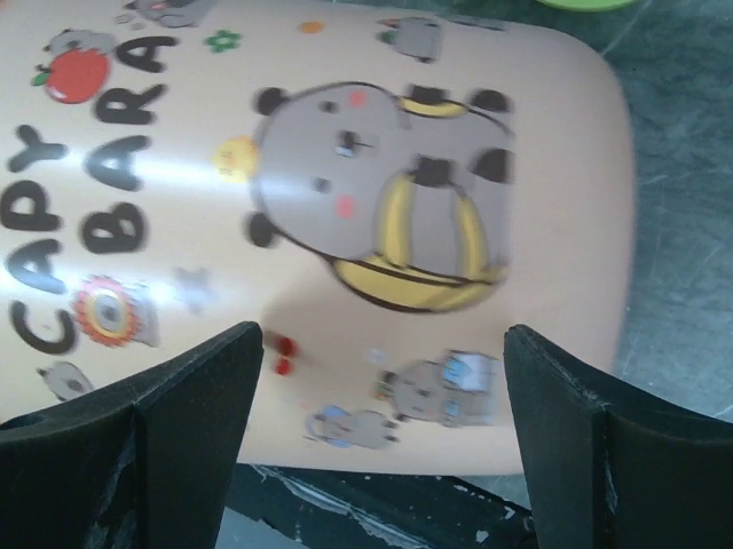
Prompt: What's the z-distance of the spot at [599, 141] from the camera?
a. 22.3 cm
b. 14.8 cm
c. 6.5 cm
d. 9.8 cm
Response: b. 14.8 cm

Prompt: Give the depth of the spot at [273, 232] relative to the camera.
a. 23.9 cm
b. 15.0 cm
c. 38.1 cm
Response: b. 15.0 cm

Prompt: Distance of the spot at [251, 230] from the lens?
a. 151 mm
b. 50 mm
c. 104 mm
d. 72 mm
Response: a. 151 mm

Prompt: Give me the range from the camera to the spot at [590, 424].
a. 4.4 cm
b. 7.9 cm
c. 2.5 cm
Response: b. 7.9 cm

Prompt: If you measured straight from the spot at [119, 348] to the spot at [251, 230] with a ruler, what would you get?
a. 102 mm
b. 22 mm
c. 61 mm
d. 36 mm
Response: c. 61 mm

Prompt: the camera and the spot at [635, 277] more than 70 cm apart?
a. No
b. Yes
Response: a. No

